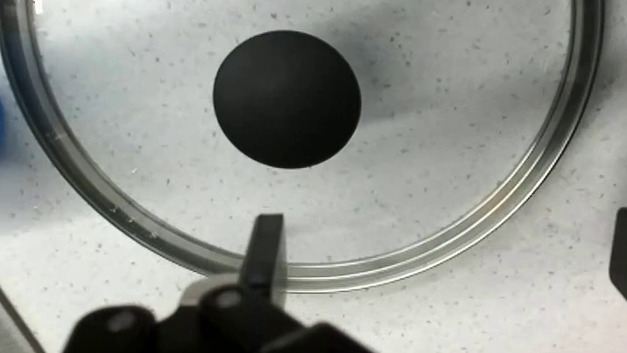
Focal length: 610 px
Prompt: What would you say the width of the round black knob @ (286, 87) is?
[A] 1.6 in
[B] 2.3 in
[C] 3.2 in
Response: B

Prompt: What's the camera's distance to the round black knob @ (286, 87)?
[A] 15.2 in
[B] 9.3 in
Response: B

